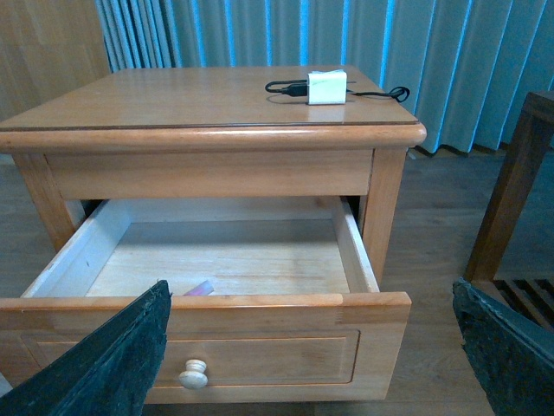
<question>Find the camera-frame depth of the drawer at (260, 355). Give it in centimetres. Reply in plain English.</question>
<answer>Roughly 31 cm.</answer>
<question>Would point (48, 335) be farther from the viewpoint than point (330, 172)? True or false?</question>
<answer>False.</answer>
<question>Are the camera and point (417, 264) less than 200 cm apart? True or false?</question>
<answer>True.</answer>
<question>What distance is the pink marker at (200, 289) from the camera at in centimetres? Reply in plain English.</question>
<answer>The pink marker at (200, 289) sits about 42 cm away.</answer>
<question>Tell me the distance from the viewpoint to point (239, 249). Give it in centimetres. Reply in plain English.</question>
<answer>Looks like 51 cm.</answer>
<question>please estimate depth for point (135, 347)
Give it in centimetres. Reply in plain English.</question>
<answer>8 cm from the camera.</answer>
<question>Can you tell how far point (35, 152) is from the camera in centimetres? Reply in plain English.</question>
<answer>37 cm from the camera.</answer>
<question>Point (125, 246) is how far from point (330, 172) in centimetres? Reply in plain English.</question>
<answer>approx 33 cm</answer>
